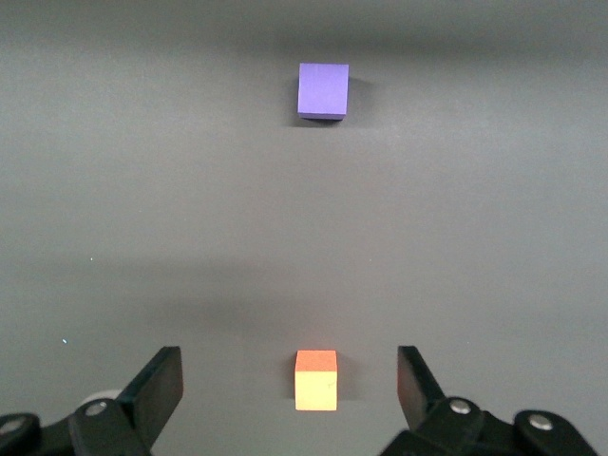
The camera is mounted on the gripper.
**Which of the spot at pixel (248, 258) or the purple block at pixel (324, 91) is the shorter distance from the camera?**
The purple block at pixel (324, 91).

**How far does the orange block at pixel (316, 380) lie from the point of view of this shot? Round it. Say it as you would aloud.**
Fifty-two centimetres.

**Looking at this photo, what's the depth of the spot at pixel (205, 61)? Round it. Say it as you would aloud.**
Fifty-one centimetres.

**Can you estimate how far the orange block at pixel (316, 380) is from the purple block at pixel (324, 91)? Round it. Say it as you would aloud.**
Thirty-nine centimetres.

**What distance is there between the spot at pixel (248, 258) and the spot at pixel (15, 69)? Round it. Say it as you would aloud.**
Forty-three centimetres.

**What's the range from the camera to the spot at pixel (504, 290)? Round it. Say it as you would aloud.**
Fifty-five centimetres.

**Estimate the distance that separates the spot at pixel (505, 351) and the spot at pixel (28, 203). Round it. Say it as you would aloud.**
Seventy-seven centimetres.

